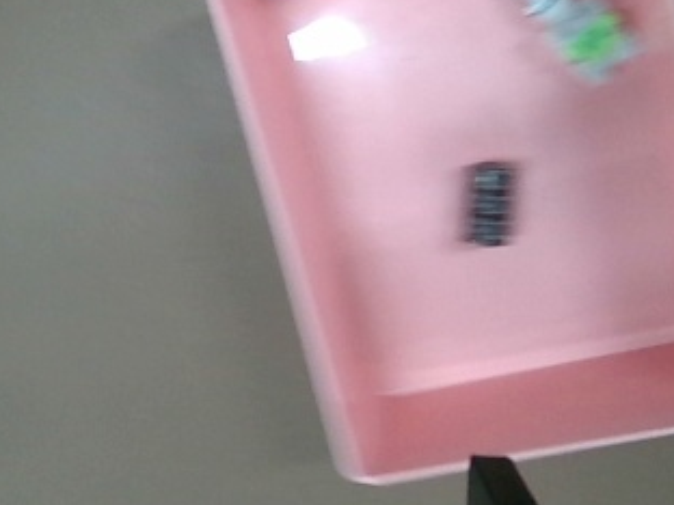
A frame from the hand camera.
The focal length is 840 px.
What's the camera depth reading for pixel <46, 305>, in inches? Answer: 24.9 inches
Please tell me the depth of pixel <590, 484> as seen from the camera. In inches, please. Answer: 24.3 inches
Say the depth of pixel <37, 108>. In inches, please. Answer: 23.4 inches
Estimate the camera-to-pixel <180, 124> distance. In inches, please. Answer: 23.0 inches
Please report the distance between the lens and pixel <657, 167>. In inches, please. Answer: 21.9 inches
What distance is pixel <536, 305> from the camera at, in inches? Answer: 23.1 inches
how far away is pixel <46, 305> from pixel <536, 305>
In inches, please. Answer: 14.2 inches
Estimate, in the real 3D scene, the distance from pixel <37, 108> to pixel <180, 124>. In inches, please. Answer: 4.3 inches
